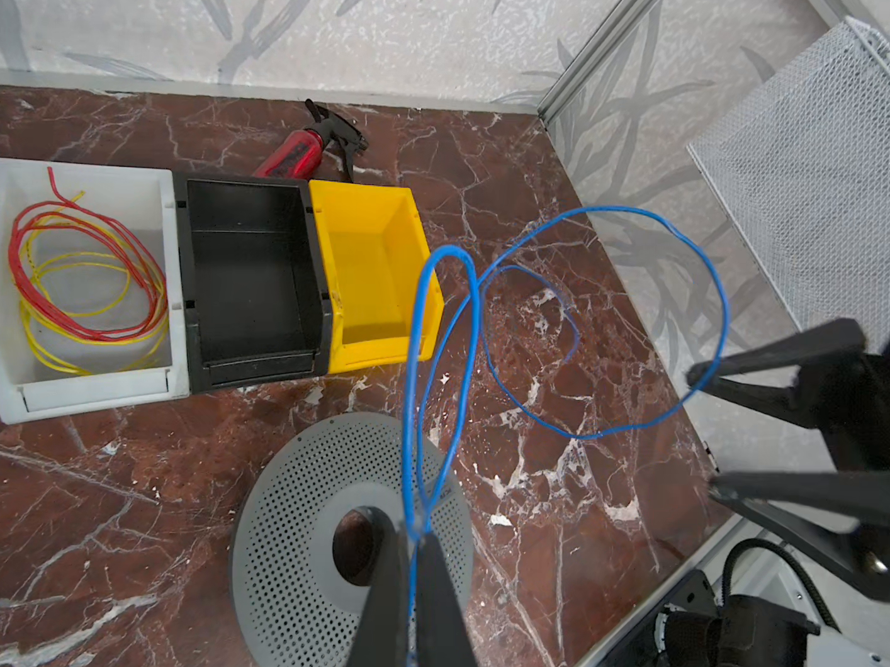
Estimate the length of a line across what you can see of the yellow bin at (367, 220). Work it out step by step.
Real size ≈ 18.3 cm
Edge pixels: (365, 185), (384, 363)
Size in the image = √((384 - 365)² + (363 - 185)²) = 179 px
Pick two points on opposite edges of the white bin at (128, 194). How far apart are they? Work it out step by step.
Real size ≈ 18.4 cm
Edge pixels: (66, 164), (85, 411)
Size in the image = √((85 - 66)² + (411 - 164)²) = 248 px
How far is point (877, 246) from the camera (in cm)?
51.2
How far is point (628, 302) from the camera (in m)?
0.717
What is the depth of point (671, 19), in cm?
66.0
